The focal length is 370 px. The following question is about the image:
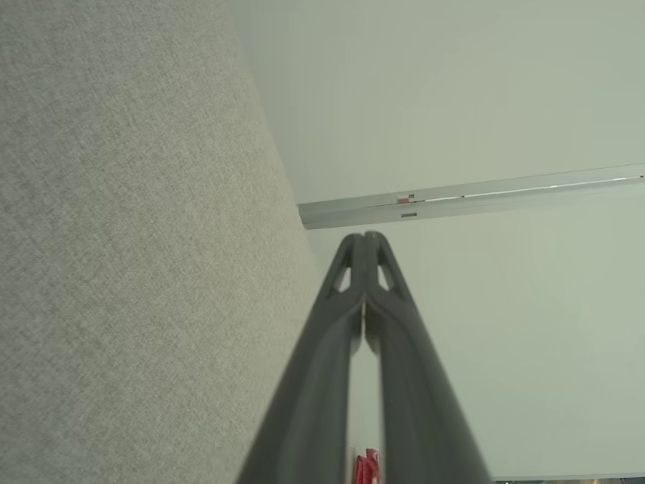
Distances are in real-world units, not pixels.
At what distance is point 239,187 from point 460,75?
0.472 metres

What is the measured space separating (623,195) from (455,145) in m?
0.317

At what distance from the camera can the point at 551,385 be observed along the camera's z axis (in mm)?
901

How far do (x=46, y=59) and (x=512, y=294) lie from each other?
2.808ft

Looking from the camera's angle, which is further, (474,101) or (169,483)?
(474,101)

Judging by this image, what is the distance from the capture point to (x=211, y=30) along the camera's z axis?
0.287 meters

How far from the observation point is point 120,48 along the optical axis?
195 millimetres

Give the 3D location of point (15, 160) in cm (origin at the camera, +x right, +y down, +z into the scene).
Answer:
(-11.7, -3.1, 14.3)

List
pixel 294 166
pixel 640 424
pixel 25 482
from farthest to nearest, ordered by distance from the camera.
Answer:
pixel 640 424, pixel 294 166, pixel 25 482

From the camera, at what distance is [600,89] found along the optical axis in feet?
1.770

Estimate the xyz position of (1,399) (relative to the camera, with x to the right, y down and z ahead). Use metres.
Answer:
(-0.114, 0.056, 0.136)

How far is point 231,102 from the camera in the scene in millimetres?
306

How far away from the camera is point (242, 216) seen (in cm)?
30.7

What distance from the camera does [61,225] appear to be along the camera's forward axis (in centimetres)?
15.9

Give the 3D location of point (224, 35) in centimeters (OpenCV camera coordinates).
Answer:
(-8.3, -17.4, 30.5)

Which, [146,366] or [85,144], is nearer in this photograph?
[85,144]

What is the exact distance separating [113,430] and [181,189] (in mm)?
133

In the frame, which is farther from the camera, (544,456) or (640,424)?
(544,456)

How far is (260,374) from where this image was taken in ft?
1.025

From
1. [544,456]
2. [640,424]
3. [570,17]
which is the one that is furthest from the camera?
[544,456]

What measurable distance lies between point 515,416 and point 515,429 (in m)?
0.056

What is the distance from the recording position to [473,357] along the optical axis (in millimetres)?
910

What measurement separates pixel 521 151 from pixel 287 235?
47.4 centimetres
